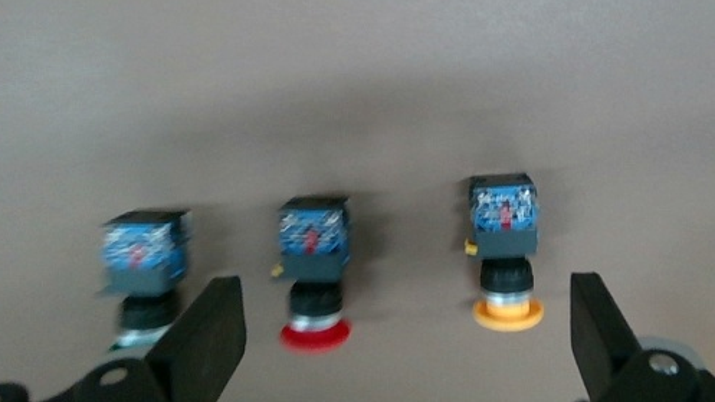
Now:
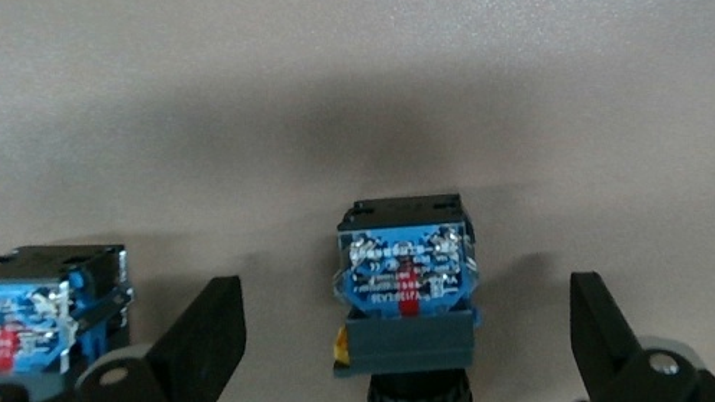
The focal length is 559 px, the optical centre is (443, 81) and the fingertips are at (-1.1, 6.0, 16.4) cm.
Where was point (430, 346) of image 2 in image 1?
[515, 244]
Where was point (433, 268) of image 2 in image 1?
[518, 207]
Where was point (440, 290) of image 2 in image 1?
[521, 218]
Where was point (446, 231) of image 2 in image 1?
[524, 190]
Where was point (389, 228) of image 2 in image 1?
[496, 187]
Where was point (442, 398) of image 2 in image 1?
[520, 271]
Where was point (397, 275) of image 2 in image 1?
[501, 211]
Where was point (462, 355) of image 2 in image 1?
[531, 249]
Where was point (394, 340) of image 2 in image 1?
[499, 241]
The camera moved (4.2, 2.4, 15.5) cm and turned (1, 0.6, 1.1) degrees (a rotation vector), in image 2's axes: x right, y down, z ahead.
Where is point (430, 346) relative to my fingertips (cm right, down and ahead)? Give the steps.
In image 1: (515, 244)
Lens distortion: small
Corrected for the turn = (515, 244) rotated by (-1, -0.6, -1.1) degrees = (513, 253)
Disparity in y = 253 - 346 = -93 px
Pixels from centre = 253 - 81 = 172 px
Depth = (focal length * move down - pixels from centre * move ahead) / disparity = (559 * 2.4 - 172 * 15.5) / (-93) = (1341.6 - 2666) / (-93) = -1324.4 / (-93) = 14.2 cm
Right of the camera = (x - centre x) * depth / focal length = (430 - 443) * 14.2 / 559 = -0.3 cm
Down from the camera = (y - centre y) * depth / focal length = (346 - 81) * 14.2 / 559 = 6.7 cm
Offset = (right, down, depth) - fingertips = (-0.3, 6.7, 14.2) - (-1.1, 6.0, 16.4) = (0.8, 0.7, -2.2) cm
Between the fingers? yes
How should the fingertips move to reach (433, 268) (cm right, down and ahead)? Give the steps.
In image 1: (518, 207)
Lens distortion: small
Corrected for the turn = (518, 207) rotated by (-1, -0.6, -1.1) degrees = (515, 216)
Disparity in x = 515 - 433 = 82 px
Pixels from centre = 515 - 443 = 72 px
Depth = (focal length * move right - pixels from centre * move ahead) / disparity = (559 * 4.2 - 72 * 15.5) / 82 = (2347.8 - 1116) / 82 = 1231.8 / 82 = 15.0 cm
Right of the camera = (x - centre x) * depth / focal length = (433 - 443) * 15.0 / 559 = -0.3 cm
Down from the camera = (y - centre y) * depth / focal length = (268 - 81) * 15.0 / 559 = 5.0 cm
Offset = (right, down, depth) - fingertips = (-0.3, 5.0, 15.0) - (-1.1, 6.0, 16.4) = (0.8, -1.0, -1.4) cm
Between the fingers? maybe
